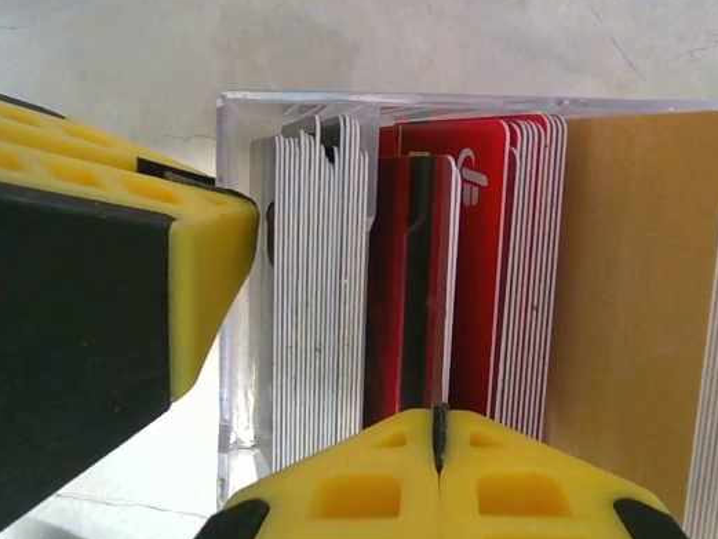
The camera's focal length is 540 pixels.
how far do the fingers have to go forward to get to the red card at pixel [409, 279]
0.018 m
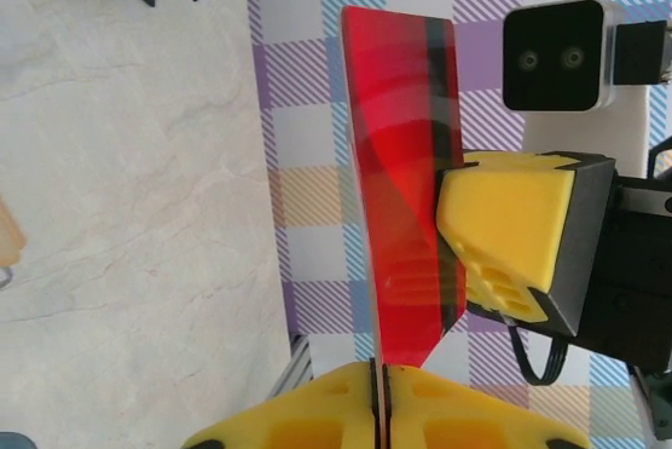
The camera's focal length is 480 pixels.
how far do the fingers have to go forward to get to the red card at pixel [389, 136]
0.036 m
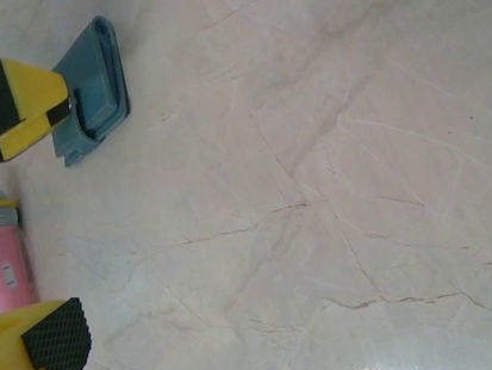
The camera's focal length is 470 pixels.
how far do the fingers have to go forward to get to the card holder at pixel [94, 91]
0.245 m
